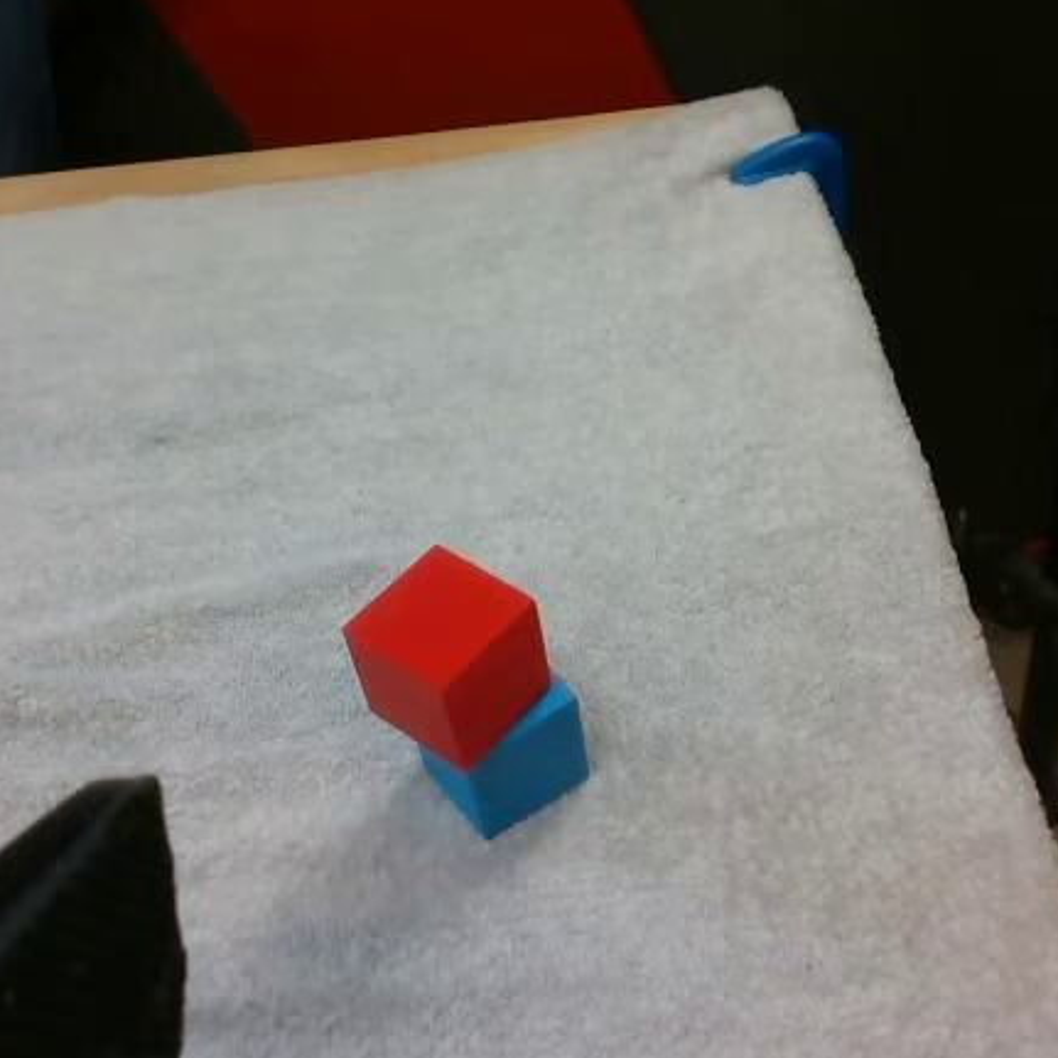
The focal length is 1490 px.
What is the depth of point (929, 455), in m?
1.261
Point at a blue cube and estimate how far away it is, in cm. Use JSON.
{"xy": [536, 764], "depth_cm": 42.9}
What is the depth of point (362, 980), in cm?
40.9
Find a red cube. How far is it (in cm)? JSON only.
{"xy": [447, 646], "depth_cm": 39.8}
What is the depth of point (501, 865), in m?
0.431
